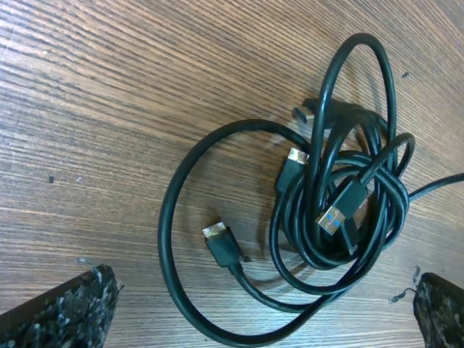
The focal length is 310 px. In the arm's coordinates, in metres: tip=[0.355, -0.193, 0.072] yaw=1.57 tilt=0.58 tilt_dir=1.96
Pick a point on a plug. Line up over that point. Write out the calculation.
Plug: pixel (221, 242)
Spot straight below the gripper: (184, 204)
Error right in the image ~ 0.016 m
Error up in the image ~ -0.021 m
Image right, in the arm's axes = (cos(yaw), sin(yaw)) = (cos(1.57), sin(1.57)) = (0.001, 1.000)
Image up, in the arm's axes = (-sin(yaw), cos(yaw)) = (-1.000, 0.001)
Move = error right * image right + error up * image up = 0.016 * (0.001, 1.000) + (-0.021) * (-1.000, 0.001) = (0.021, 0.016) m
Target = tip + move = (0.355, -0.193) + (0.021, 0.016) = (0.376, -0.177) m
Length of the move = sqrt(0.021**2 + 0.016**2) = 0.026 m
Lined up before moving (within 0.02 m)? 0.026 >= 0.02, so no
